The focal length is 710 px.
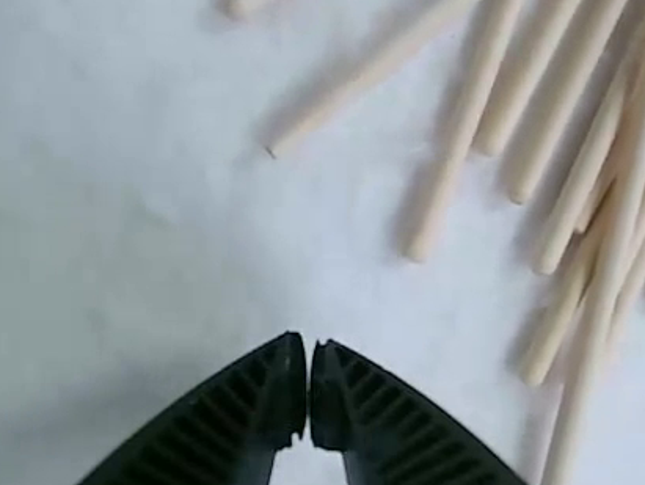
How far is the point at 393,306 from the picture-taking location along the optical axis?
0.15m

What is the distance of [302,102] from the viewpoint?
14.9cm

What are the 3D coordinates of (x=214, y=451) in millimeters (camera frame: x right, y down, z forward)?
(-15, 30, 101)

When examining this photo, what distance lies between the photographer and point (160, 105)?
0.464ft

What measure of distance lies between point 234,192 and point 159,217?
1.6cm

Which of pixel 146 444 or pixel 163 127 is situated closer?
pixel 146 444

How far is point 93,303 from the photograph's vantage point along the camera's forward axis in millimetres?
137

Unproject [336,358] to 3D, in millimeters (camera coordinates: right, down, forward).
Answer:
(2, 21, 125)

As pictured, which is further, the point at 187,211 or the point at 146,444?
the point at 187,211

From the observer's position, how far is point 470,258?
16.1 cm

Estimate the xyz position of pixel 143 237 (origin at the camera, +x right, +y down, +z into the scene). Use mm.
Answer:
(-35, -1, 140)

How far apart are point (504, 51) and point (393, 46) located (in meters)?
0.03

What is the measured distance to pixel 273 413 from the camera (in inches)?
4.51

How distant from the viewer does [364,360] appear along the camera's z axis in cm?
12.4

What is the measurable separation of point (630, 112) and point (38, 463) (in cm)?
14.8

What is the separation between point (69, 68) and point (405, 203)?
0.238 feet

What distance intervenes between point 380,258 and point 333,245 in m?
0.01

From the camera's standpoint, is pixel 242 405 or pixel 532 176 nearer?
pixel 242 405

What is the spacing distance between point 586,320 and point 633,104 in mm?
51

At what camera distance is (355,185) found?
0.15m

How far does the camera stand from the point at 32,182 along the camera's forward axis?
13.5 cm
